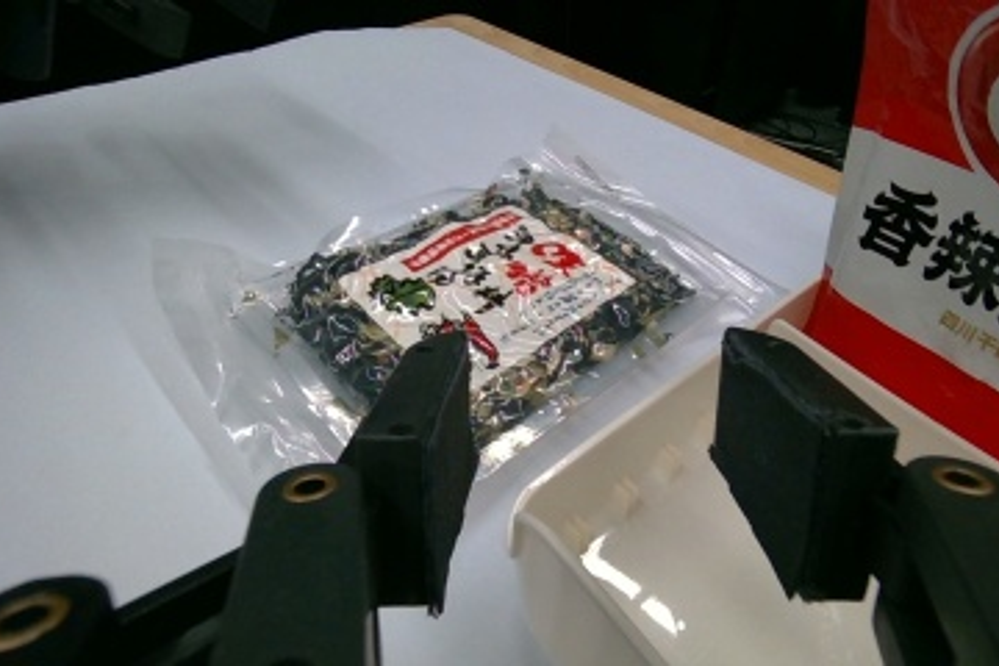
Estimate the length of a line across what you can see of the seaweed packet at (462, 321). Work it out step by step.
Physical size ≈ 27.3 cm
Opposite edges: (212, 391), (717, 251)
Apparent size = √((717 − 212)² + (391 − 251)²) = 524 px
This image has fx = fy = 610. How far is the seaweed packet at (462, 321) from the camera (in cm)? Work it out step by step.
Distance from the camera = focal length × physical size ÷ apparent size = 610 × 27.3 ÷ 524 = 31.8 cm
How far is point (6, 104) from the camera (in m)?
0.46
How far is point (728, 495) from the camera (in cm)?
24.0
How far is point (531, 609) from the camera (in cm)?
17.7
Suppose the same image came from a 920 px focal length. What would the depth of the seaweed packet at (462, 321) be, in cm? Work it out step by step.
Distance from the camera = focal length × physical size ÷ apparent size = 920 × 27.3 ÷ 524 = 47.9 cm
